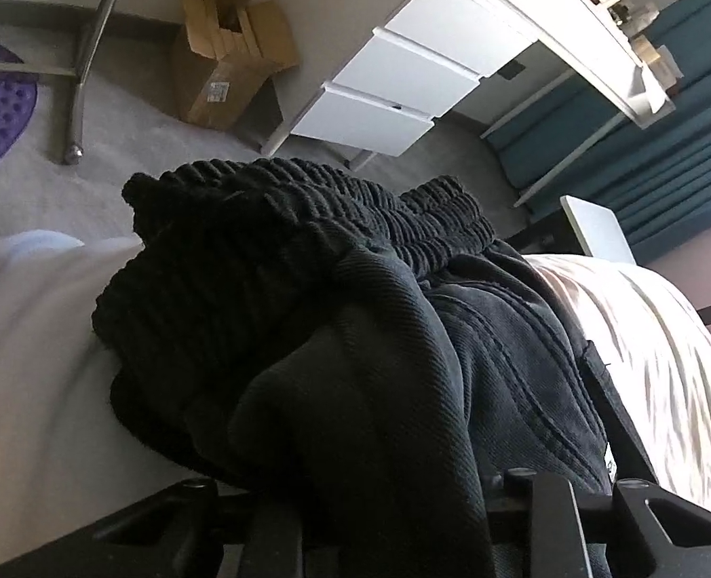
**Could you estimate how much farther the spot at pixel (594, 134) is from the camera than the spot at pixel (113, 160), in cm? Roughly is fine. Number only.**
73

**depth of the spot at pixel (143, 78)
I need it in cm. Roughly is fine. Number only.**
109

**In terms of distance from the camera, does the spot at pixel (27, 362) exceed the spot at pixel (465, 165)? Answer yes or no.**
No

**Depth reading at the spot at pixel (104, 118), in cm? Roughly is fine. Number only.**
98

**Compute the norm of the vector from the spot at pixel (113, 160) to the spot at pixel (642, 145). I need it in cm. Roughly is fine. Number only.**
175

**how about the spot at pixel (642, 145), is it farther than 300 centimetres from the camera
Answer yes or no.**
No

